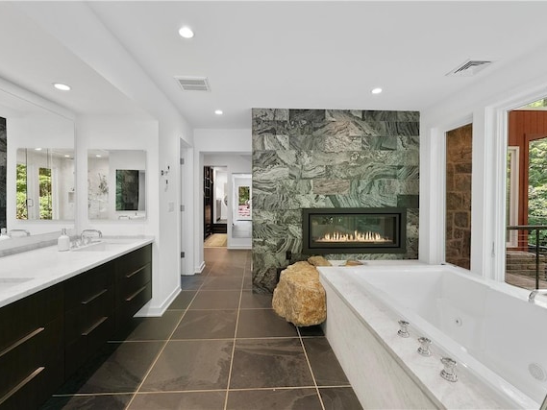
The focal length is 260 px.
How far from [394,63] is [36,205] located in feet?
10.6

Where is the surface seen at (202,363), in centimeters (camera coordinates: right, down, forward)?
(-55, 122, 199)

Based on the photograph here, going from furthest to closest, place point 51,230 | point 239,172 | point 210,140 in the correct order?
point 239,172
point 210,140
point 51,230

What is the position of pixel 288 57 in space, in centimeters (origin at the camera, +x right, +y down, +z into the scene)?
(12, -120, 213)

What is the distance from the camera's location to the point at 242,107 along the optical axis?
129 inches

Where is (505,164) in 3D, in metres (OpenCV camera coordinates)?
(2.15, -0.38, 2.51)

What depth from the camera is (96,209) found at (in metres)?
2.65

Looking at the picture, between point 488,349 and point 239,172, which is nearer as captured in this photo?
point 488,349

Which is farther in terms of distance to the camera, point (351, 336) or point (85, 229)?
point (85, 229)

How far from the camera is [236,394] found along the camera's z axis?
5.56 ft

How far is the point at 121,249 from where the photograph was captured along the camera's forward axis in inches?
85.8

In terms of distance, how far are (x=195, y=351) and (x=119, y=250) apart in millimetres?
1054

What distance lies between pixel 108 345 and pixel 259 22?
9.19 feet

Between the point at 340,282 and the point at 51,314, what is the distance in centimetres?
199

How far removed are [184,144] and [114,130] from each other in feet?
4.09

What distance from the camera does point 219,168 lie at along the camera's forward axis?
28.1ft

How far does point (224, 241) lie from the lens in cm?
720

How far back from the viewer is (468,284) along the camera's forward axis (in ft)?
7.51

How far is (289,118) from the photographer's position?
344 cm

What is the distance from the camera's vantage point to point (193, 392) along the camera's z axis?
1701mm

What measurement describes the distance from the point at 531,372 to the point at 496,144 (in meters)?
1.88

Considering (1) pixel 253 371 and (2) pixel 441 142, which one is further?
(2) pixel 441 142

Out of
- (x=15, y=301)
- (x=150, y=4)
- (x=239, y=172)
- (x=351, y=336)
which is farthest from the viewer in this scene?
(x=239, y=172)
